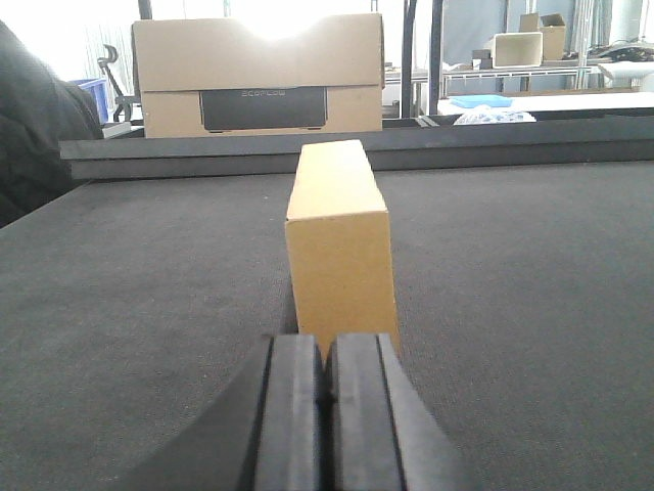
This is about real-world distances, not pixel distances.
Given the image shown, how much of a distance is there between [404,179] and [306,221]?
697mm

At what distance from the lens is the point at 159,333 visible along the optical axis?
1.456 feet

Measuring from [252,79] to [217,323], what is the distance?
63.2 centimetres

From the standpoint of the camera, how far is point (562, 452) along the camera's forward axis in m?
0.292

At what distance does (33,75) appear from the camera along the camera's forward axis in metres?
1.137

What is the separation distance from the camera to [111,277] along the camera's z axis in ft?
1.856

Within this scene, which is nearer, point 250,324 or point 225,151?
point 250,324

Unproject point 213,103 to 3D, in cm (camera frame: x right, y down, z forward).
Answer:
(-20.1, -23.1, 98.2)

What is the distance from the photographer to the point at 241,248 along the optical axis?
63.2cm

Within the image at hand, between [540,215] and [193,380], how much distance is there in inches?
20.75

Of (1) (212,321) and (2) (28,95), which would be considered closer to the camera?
(1) (212,321)

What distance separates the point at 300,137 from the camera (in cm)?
97.8

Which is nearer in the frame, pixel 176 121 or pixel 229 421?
pixel 229 421

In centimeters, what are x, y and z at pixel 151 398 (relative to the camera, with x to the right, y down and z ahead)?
(-11.7, 12.4, 36.0)

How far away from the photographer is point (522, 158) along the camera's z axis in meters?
0.988

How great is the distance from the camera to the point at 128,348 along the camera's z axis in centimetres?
42.4

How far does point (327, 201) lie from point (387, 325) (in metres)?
0.085

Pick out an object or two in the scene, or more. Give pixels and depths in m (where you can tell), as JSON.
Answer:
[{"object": "low black rail", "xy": [409, 143], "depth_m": 0.982}, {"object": "package", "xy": [339, 240], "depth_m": 0.269}, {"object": "dark printed band", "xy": [264, 108]}]
